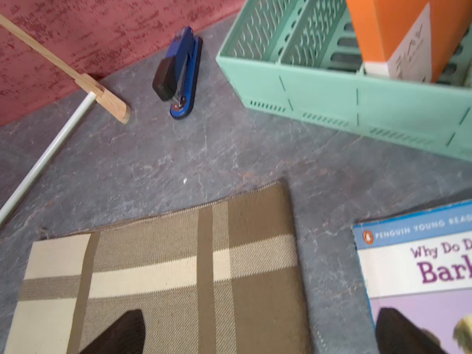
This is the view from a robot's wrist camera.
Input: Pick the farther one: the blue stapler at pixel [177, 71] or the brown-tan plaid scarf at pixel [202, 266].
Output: the blue stapler
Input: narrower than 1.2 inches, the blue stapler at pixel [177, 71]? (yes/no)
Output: no
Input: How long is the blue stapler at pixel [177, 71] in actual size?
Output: roughly 5.2 inches
